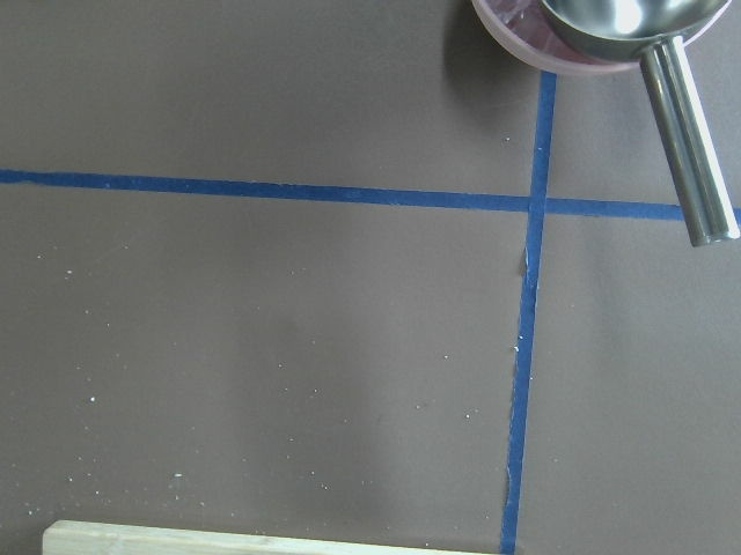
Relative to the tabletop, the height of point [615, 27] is 8.7 cm.
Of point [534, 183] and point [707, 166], point [534, 183] is lower.
